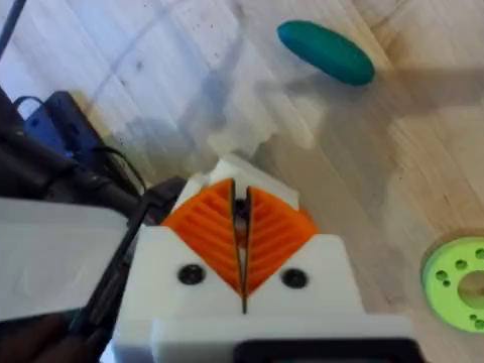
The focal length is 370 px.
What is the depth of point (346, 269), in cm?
14.3
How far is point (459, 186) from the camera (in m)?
0.34
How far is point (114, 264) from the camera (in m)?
0.20
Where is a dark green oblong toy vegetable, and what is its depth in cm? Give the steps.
Location: (326, 49)
Opposite edges: (282, 24), (373, 77)
Size in the image = √((373 - 282)² + (77 - 24)²) = 105 px
True size ≈ 8.9 cm
Distance = focal length · true size / size in the image = 370 · 8.9 / 105 = 31.4 cm
